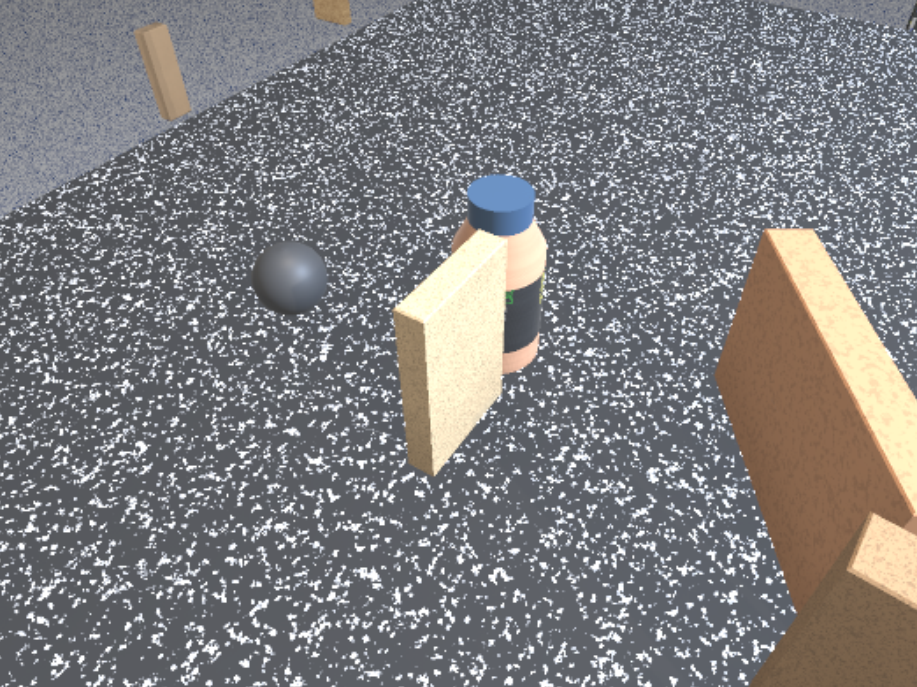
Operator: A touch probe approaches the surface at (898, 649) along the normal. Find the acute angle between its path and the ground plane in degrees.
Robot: ~0 degrees
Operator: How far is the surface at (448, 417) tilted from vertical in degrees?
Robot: ~0 degrees
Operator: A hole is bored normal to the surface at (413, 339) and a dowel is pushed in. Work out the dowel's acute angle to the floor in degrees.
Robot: ~0 degrees
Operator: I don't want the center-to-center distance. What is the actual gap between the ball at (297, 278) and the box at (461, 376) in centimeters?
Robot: ~9.6cm
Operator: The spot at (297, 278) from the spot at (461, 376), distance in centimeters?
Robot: ~11.8cm
